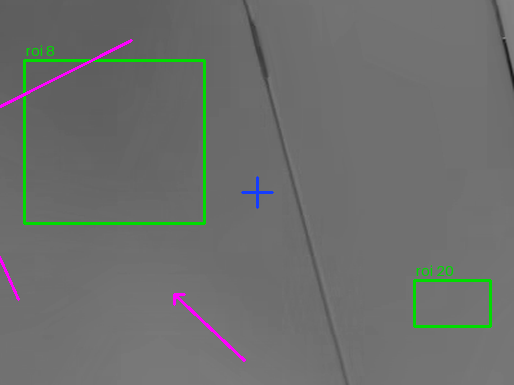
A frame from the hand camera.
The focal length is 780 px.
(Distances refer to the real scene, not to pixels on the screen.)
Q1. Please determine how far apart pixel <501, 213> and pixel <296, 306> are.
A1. Approx. 33.7 cm.

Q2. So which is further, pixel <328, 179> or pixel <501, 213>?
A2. Pixel <501, 213>.

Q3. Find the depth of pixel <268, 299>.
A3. Approx. 60.5 cm.

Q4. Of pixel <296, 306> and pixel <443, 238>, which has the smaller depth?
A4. Pixel <296, 306>.

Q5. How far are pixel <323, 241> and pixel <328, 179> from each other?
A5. Approx. 5.4 cm.

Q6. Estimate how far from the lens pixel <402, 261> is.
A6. Approx. 72.5 cm.

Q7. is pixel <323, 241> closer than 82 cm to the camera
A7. Yes.

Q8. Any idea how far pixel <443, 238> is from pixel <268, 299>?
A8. Approx. 24.9 cm.

